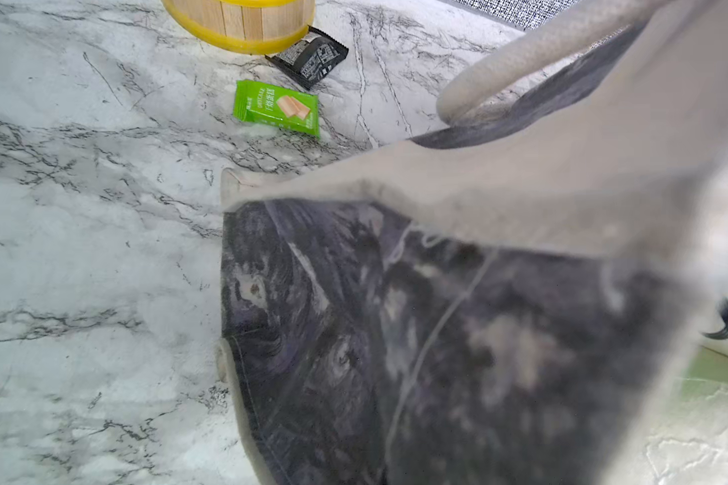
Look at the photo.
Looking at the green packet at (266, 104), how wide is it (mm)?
I'd estimate 40 mm.
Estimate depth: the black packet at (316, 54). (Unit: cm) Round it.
The black packet at (316, 54) sits about 37 cm away.
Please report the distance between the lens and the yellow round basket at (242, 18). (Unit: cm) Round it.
33 cm from the camera.
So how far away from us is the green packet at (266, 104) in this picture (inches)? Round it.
The green packet at (266, 104) sits about 13 in away.
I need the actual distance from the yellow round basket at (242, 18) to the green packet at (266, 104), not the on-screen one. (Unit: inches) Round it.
Approximately 3 in.
